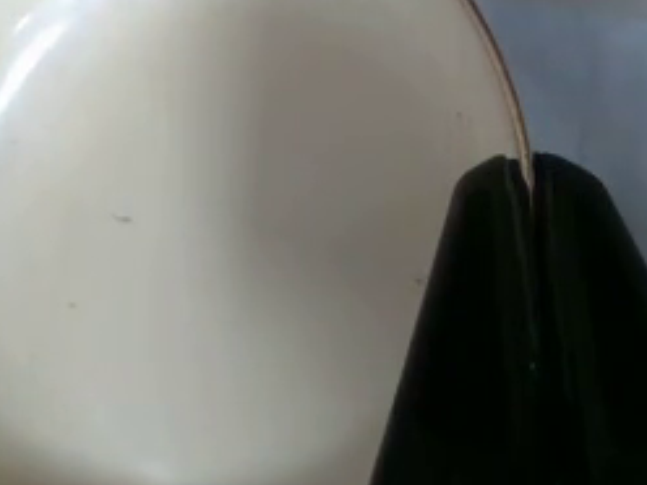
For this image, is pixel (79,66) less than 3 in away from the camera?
No.
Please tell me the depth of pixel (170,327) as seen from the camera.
7.6 in.
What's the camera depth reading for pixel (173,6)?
7.3 in.
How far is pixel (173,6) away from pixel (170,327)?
2.7 in.
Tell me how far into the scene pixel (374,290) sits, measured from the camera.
6.8 in.
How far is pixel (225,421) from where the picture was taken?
7.4 in.
